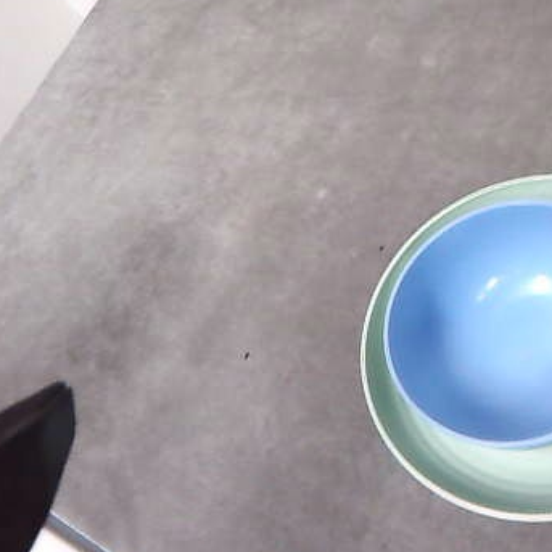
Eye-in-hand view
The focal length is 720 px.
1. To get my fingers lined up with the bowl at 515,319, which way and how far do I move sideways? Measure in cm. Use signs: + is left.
-10.2
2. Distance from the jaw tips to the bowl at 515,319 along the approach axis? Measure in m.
0.269
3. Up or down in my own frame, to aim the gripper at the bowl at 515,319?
down
